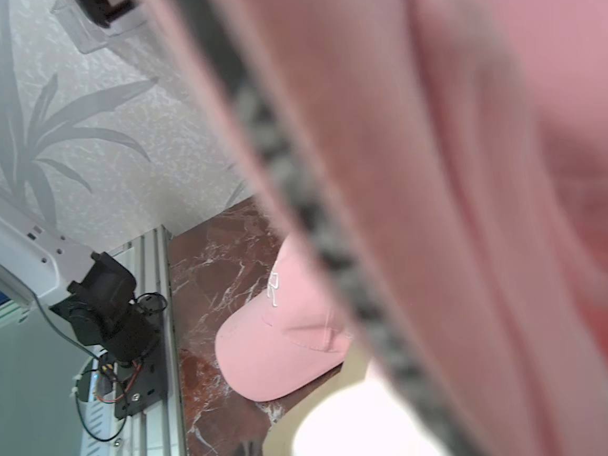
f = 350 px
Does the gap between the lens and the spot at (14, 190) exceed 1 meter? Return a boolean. False
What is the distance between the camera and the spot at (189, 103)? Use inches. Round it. 28 inches.
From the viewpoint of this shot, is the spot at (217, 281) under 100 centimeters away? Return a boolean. True
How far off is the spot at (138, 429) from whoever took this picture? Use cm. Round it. 43 centimeters.
